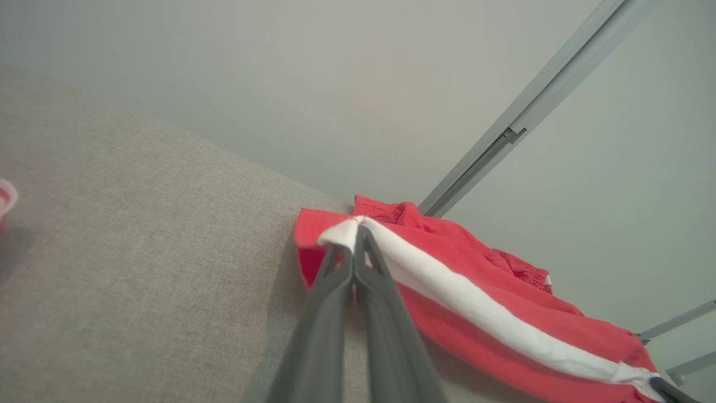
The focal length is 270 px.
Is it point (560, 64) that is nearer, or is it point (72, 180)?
point (72, 180)

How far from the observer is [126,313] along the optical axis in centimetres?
10.8

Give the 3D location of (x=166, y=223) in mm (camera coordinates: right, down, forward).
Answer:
(-104, 5, 147)

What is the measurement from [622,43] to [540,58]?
0.424 feet

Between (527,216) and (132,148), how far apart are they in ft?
2.24

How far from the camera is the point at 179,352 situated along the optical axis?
0.357 feet

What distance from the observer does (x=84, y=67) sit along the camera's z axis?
0.41 meters

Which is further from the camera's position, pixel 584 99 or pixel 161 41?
pixel 584 99

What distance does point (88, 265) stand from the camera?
0.11 metres

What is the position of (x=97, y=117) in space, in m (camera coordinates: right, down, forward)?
(-0.178, -0.066, 0.179)

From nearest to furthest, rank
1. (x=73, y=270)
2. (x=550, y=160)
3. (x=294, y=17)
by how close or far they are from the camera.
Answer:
(x=73, y=270), (x=294, y=17), (x=550, y=160)

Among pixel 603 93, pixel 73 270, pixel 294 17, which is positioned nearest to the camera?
pixel 73 270

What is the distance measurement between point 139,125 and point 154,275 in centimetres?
13.3

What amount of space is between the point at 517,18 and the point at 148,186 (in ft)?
1.59

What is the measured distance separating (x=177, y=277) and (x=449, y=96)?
45.0 cm

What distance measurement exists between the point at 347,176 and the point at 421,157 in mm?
145

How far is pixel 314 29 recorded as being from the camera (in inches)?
15.10

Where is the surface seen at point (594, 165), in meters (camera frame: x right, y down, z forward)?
(0.465, -0.094, 0.527)

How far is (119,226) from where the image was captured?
0.13m

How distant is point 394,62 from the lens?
1.349ft

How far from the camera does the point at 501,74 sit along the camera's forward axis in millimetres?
423

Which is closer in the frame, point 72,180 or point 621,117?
point 72,180

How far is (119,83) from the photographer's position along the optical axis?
1.389 feet
